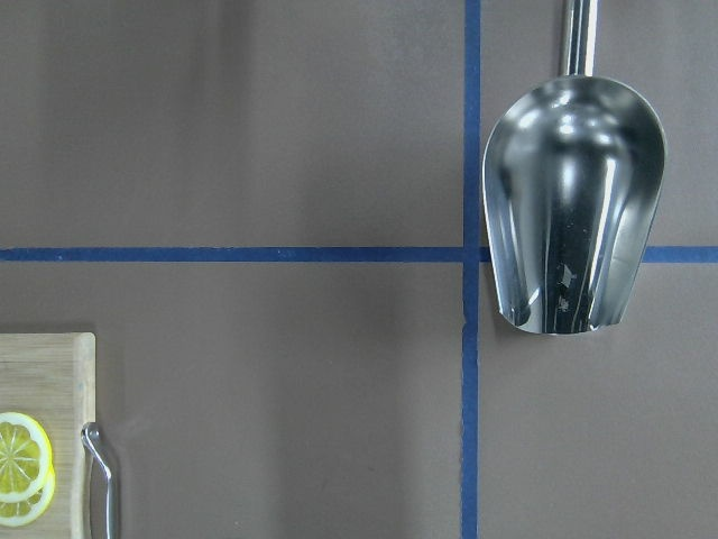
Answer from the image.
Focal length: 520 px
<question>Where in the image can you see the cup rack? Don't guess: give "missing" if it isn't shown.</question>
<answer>missing</answer>
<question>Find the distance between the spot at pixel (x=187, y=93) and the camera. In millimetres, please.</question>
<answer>365</answer>
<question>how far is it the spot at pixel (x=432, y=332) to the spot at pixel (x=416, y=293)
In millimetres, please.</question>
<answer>27</answer>
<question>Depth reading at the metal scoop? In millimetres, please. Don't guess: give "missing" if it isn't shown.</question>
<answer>299</answer>
